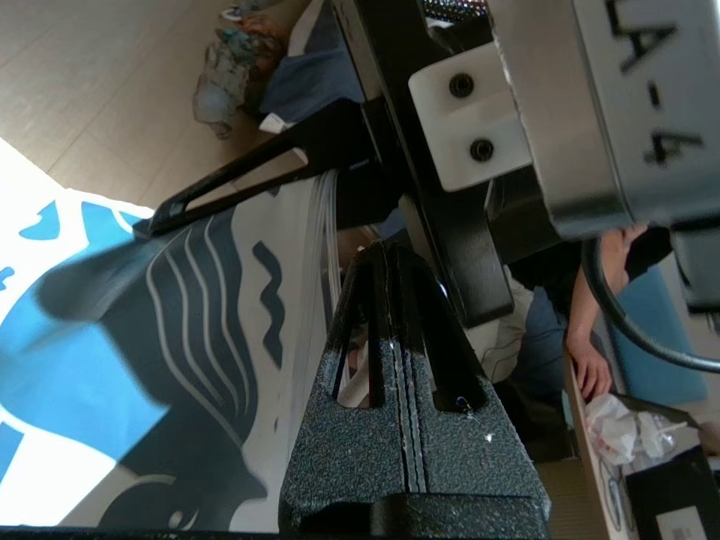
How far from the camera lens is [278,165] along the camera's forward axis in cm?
14.2

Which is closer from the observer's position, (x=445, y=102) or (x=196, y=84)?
(x=445, y=102)

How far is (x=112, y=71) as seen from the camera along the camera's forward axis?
1263 mm

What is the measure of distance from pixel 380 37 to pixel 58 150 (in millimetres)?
1201

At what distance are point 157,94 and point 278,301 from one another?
1436 millimetres

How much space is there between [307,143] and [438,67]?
0.144 ft

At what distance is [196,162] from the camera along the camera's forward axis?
4.634ft

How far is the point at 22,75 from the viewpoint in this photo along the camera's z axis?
3.517 feet

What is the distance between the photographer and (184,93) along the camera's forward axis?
1.445 m

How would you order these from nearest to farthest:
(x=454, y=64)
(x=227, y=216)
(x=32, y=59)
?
(x=454, y=64) < (x=227, y=216) < (x=32, y=59)

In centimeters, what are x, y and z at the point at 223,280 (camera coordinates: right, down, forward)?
(-3.7, 0.3, 13.3)

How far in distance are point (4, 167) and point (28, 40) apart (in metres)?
1.125

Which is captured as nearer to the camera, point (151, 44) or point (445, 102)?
point (445, 102)

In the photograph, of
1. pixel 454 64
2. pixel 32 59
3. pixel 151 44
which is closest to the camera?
pixel 454 64

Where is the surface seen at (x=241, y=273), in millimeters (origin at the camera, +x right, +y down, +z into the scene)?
(-32, 1, 132)

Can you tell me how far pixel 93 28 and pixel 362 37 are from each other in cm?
144.6

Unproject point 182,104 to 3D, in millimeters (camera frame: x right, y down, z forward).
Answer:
(-522, -488, 1428)

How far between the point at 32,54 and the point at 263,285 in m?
1.320

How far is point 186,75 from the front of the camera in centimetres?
147.2

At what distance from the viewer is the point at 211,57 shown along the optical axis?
1.516m

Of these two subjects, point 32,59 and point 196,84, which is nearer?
point 32,59

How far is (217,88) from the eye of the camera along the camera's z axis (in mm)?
1474

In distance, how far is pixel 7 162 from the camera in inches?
10.51
